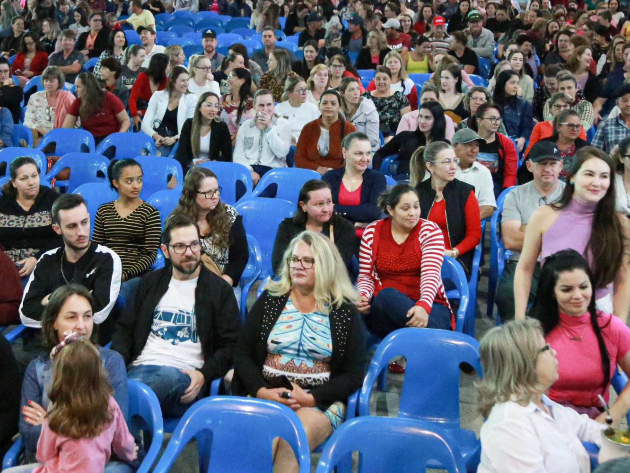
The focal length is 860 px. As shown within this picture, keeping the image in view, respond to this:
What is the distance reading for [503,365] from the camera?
2.73m

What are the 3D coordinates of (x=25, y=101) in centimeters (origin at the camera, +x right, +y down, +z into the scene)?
(-303, -141, 885)

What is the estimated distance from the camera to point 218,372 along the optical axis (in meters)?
3.59

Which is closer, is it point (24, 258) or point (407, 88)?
point (24, 258)

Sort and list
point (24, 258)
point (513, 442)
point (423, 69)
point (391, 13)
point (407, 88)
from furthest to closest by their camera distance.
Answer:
point (391, 13)
point (423, 69)
point (407, 88)
point (24, 258)
point (513, 442)

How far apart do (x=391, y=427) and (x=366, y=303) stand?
1.25m

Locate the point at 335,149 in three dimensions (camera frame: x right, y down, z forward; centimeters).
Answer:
(14, -62, 615)

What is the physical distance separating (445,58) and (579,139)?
7.30ft

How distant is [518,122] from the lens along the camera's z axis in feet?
23.5

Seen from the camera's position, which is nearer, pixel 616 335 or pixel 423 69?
pixel 616 335

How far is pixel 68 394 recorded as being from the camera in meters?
2.79

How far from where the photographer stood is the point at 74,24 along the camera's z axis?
12.2 m

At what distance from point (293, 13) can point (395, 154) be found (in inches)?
271

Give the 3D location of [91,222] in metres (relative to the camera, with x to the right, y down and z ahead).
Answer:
(-1.33, -0.08, 5.10)

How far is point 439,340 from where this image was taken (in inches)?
133

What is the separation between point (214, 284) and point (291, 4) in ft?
34.5

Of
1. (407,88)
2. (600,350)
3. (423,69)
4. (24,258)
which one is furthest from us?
(423,69)

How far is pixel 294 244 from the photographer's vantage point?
3542 millimetres

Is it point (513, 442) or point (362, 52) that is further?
point (362, 52)

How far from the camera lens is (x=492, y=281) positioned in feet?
16.8

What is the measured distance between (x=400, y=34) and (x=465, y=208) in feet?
20.8

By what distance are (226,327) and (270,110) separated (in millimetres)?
2982

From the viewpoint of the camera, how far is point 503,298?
14.4 feet
